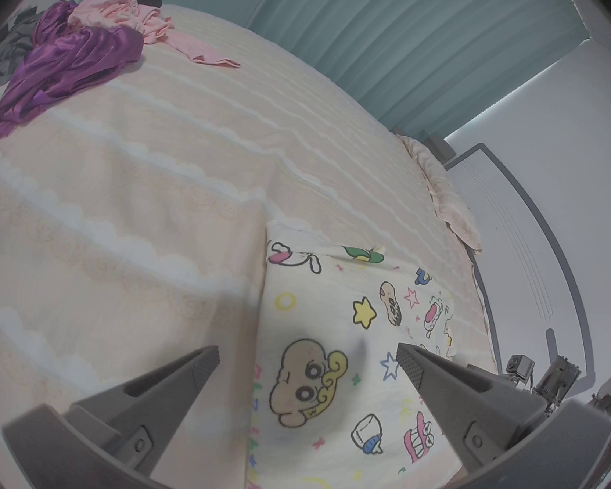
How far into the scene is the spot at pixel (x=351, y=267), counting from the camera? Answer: About 14.6 centimeters.
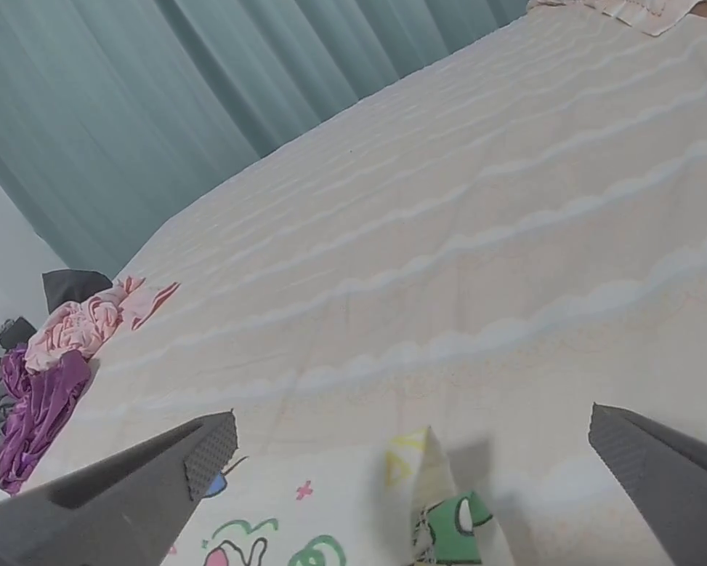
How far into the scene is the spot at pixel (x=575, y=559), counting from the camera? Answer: About 9.1 centimeters.
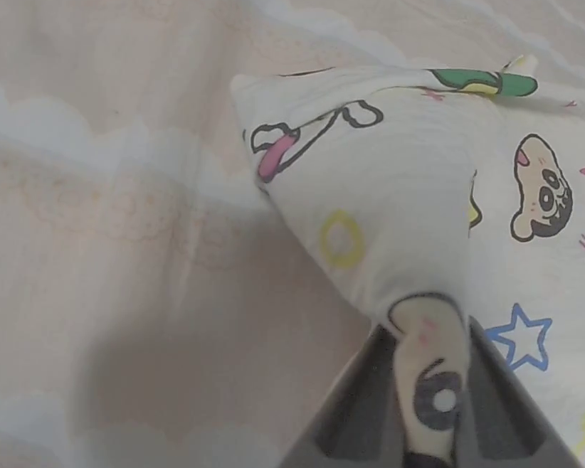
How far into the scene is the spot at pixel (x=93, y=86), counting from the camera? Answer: About 11.2 centimeters.
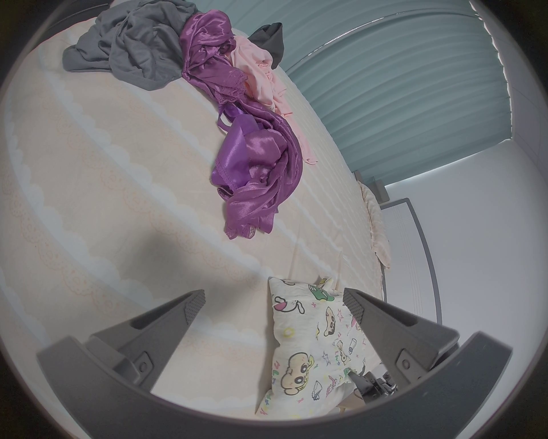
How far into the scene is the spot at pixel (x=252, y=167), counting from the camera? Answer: About 17.1 centimeters.
